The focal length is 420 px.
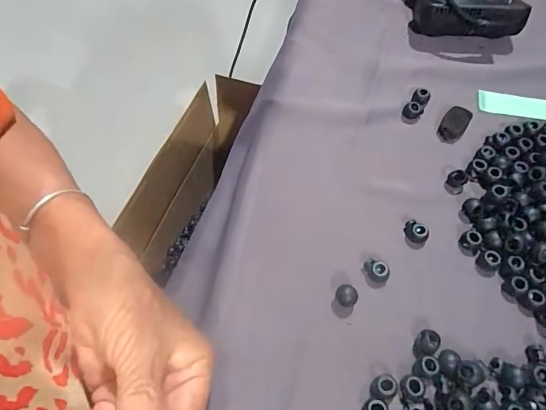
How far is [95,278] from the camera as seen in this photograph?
25.0 centimetres

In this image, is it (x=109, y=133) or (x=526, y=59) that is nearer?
(x=526, y=59)

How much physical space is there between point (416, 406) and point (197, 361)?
0.14 metres

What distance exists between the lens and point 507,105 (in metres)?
0.39

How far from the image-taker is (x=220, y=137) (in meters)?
0.80

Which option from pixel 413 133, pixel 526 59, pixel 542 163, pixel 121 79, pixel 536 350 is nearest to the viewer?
pixel 536 350

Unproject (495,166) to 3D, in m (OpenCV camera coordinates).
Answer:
(0.186, -0.033, 0.349)

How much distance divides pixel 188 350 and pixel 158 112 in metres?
1.06

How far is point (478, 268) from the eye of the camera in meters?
0.32

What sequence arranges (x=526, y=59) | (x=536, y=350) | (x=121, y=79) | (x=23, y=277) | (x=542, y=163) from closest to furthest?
(x=23, y=277)
(x=536, y=350)
(x=542, y=163)
(x=526, y=59)
(x=121, y=79)

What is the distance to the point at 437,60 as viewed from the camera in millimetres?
426

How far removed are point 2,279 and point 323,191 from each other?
0.24 m

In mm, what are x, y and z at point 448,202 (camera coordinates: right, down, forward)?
(146, -2, 347)

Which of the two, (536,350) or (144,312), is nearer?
(144,312)

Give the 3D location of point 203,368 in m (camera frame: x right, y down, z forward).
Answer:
(-0.039, 0.092, 0.235)

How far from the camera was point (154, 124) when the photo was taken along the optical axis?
1201mm

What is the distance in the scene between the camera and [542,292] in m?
0.30

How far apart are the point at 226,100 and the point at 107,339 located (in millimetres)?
593

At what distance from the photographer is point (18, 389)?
20.7 cm

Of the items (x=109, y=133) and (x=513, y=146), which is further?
(x=109, y=133)

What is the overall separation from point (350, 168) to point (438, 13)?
0.20 m

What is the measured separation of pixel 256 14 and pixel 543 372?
0.99 m

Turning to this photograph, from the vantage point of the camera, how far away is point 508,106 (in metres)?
0.39
